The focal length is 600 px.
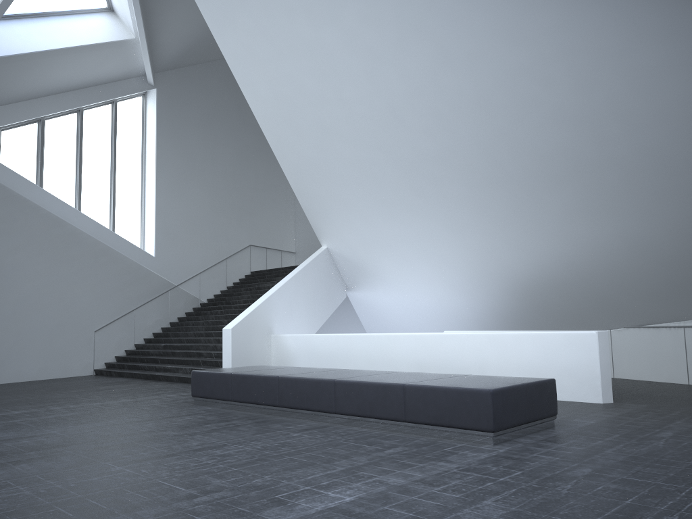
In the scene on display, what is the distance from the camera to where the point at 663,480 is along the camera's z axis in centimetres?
469

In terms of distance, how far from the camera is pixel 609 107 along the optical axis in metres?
8.90

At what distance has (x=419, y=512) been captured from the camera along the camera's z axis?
4.03 metres

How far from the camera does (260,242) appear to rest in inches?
998

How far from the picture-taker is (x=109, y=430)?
764cm

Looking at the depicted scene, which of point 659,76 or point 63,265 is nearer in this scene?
point 659,76

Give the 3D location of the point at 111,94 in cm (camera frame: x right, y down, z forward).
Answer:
(-743, -523, 1897)

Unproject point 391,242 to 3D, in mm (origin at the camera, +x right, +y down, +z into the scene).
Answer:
(1213, -458, 15939)

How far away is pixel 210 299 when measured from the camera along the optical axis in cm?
2202

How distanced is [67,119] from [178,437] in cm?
1438

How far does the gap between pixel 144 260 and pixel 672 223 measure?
15494 mm

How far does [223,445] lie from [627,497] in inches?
158

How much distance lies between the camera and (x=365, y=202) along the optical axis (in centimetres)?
1516

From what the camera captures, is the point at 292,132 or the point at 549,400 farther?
the point at 292,132

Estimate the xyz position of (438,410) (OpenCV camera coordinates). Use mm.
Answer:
(1025, 1665, 6608)

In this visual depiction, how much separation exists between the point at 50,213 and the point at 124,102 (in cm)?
532

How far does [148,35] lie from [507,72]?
12.5 metres

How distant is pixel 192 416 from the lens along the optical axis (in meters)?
8.71

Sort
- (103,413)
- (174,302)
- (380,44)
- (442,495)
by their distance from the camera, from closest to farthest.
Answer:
(442,495), (103,413), (380,44), (174,302)

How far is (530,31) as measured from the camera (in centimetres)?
871

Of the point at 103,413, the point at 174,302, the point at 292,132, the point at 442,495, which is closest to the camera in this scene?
the point at 442,495

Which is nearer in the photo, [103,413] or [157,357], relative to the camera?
[103,413]

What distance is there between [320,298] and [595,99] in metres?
10.6
